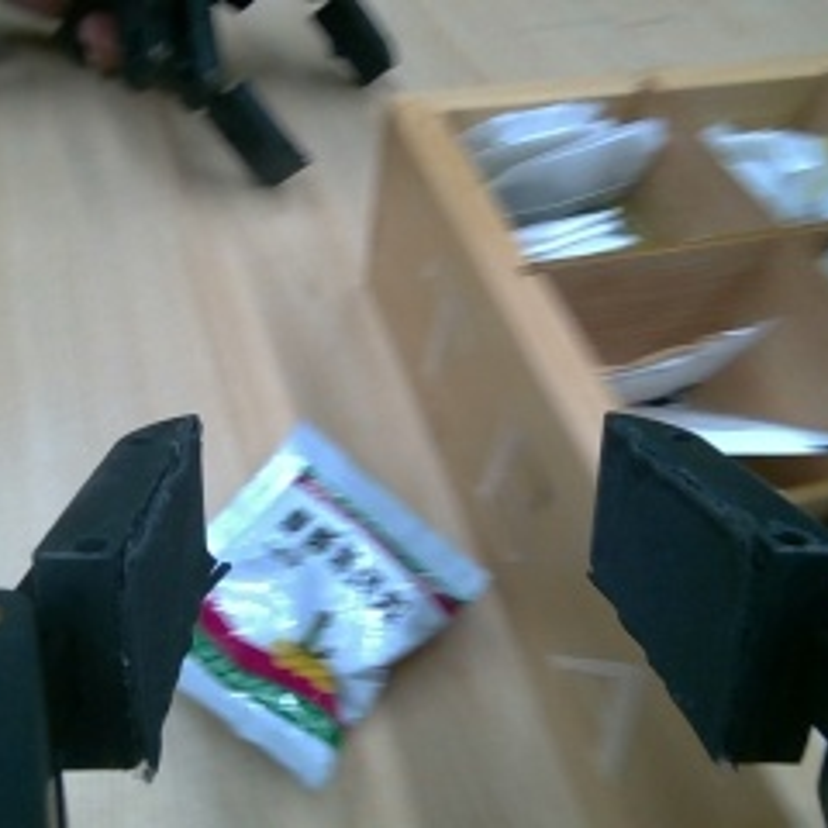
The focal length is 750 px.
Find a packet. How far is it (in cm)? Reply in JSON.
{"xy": [346, 584], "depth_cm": 18.7}
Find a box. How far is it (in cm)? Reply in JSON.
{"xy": [508, 326], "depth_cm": 16.7}
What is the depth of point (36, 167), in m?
0.31
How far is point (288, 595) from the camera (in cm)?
19.1
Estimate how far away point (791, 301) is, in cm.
18.7
